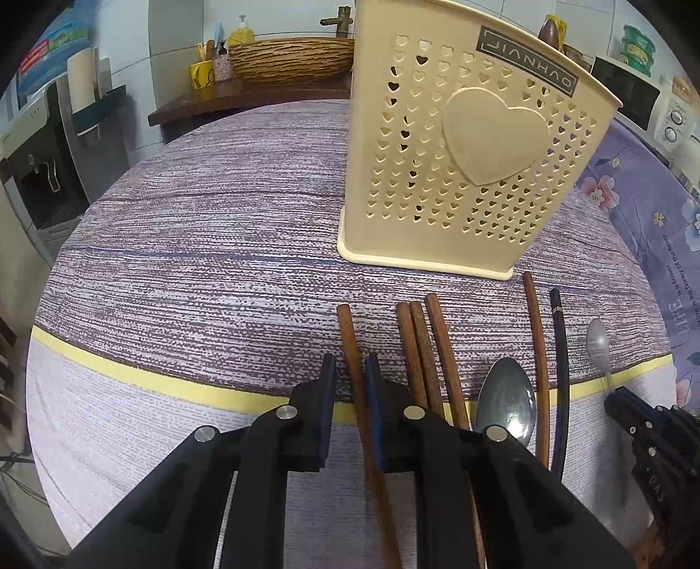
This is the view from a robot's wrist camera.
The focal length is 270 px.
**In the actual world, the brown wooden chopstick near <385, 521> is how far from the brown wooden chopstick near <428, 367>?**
approx 80 mm

